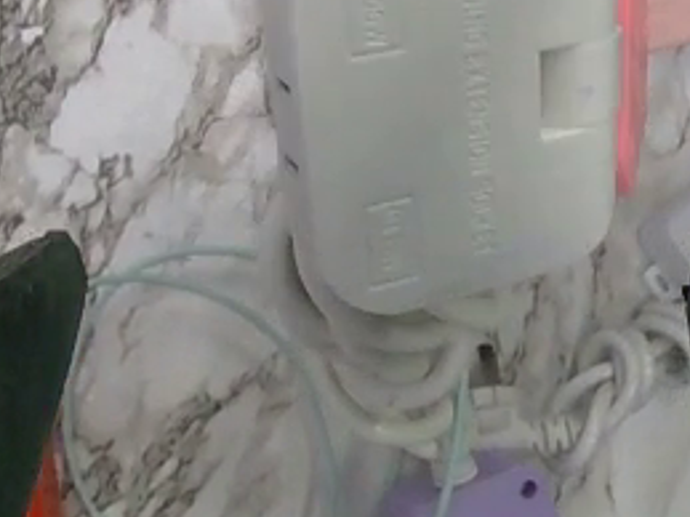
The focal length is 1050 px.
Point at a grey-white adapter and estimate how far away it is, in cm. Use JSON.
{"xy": [440, 35], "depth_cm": 15.4}
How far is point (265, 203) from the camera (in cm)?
38.2
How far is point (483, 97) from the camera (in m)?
0.160
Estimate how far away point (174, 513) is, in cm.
34.8
